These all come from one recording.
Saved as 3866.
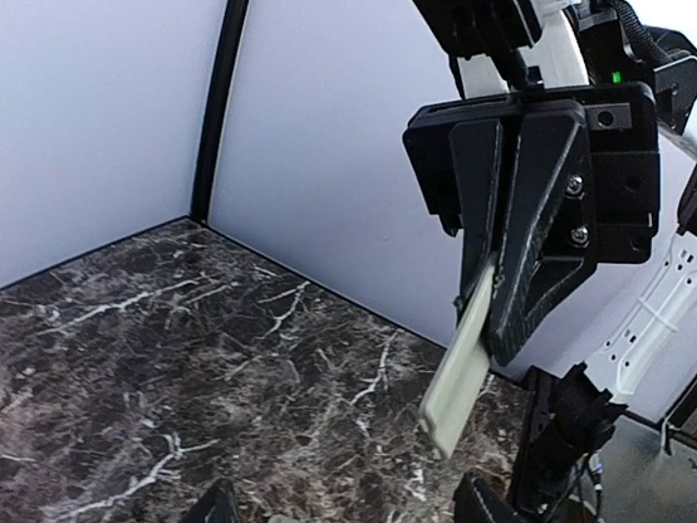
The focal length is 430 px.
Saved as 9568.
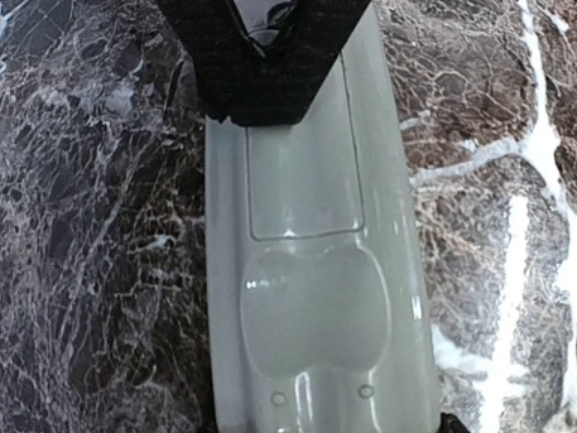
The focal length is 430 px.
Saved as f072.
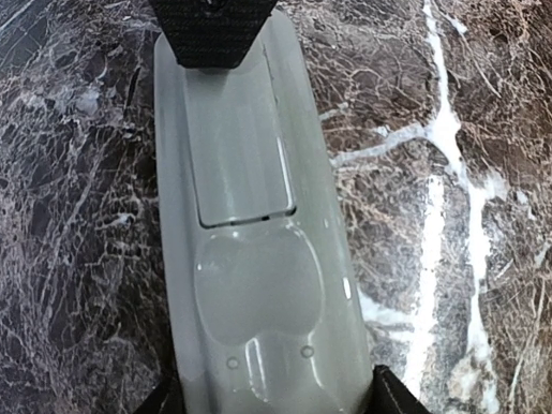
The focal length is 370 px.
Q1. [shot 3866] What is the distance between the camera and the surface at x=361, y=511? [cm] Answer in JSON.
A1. {"value_cm": 38.1}

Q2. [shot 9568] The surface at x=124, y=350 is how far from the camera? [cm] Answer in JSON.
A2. {"value_cm": 10.7}

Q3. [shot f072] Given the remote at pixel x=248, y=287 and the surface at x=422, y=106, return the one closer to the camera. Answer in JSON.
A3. {"value": "remote at pixel x=248, y=287"}

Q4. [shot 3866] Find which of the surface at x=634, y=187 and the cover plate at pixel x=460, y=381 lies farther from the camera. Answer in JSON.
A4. {"value": "surface at x=634, y=187"}

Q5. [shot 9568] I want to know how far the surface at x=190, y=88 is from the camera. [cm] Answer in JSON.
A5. {"value_cm": 12.9}

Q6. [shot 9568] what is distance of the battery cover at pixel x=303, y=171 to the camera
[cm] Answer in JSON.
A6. {"value_cm": 9.2}

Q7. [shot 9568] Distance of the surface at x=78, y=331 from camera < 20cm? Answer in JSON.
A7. {"value": true}

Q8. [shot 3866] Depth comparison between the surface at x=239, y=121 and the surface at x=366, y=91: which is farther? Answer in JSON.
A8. {"value": "surface at x=239, y=121"}

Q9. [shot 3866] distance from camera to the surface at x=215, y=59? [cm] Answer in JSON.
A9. {"value_cm": 74.0}

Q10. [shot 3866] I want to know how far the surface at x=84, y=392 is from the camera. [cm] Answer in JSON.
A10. {"value_cm": 39.9}

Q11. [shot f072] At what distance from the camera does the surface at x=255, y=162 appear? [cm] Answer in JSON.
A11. {"value_cm": 9.0}

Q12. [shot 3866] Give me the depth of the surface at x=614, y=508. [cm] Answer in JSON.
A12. {"value_cm": 42.7}

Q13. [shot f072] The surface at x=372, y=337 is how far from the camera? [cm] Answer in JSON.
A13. {"value_cm": 10.2}

